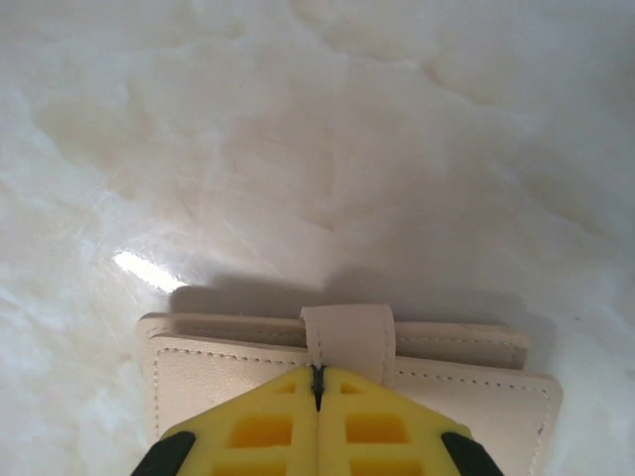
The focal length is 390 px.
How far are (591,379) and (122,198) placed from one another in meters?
0.139

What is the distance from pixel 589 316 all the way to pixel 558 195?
0.034m

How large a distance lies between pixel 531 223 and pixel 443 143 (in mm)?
30

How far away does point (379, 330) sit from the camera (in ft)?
0.300

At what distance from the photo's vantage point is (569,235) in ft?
0.313

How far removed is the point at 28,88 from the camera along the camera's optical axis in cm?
10.3

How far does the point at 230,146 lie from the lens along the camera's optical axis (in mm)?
100

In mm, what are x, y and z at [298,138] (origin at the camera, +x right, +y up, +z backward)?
(-5, 26, -98)

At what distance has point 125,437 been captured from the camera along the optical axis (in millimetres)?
134

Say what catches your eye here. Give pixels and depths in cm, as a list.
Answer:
- card holder (228, 372): 9.8 cm
- strap (347, 339): 9.1 cm

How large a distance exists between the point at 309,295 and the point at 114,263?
2.31 inches

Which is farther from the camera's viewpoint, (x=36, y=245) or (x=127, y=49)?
(x=36, y=245)

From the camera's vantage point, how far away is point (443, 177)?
0.095 meters

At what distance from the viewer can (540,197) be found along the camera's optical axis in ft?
0.308

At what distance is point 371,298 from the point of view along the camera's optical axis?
0.352 feet

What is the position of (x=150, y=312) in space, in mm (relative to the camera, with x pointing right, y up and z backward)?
(-51, -21, -118)

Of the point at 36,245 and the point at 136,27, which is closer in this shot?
the point at 136,27
